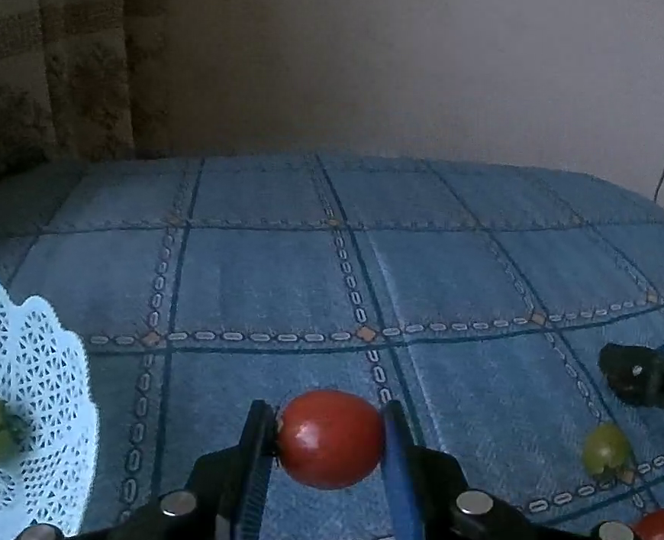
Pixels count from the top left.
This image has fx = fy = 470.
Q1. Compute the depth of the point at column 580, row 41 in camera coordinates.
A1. Maybe 105.4cm.

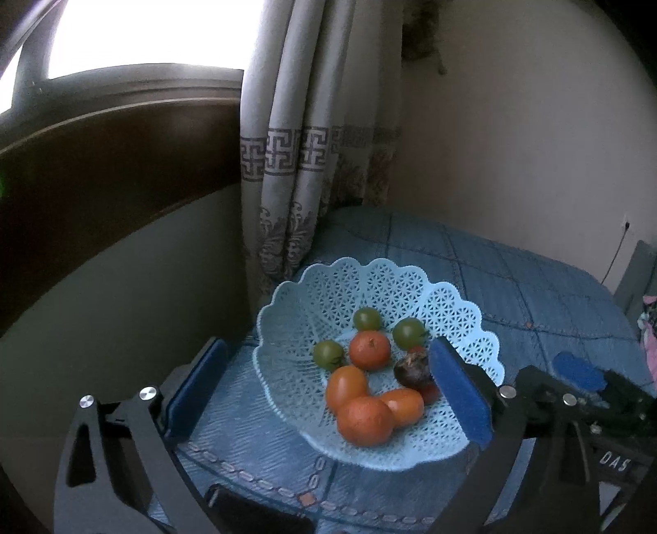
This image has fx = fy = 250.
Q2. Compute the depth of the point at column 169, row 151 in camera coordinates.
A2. Maybe 19.2cm.

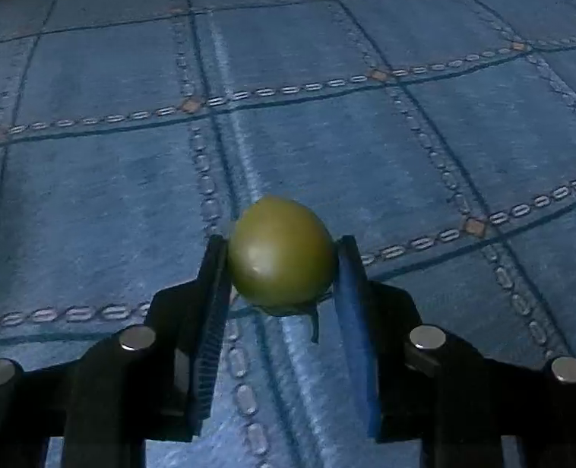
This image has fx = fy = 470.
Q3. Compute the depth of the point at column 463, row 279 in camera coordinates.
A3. Maybe 20.6cm.

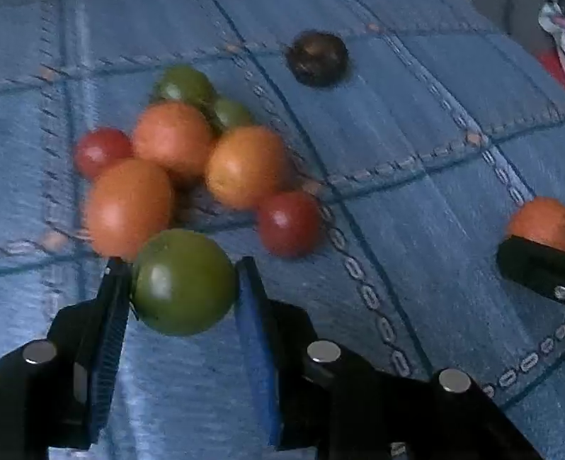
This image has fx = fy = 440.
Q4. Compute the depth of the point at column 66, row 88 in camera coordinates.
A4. Maybe 22.7cm.

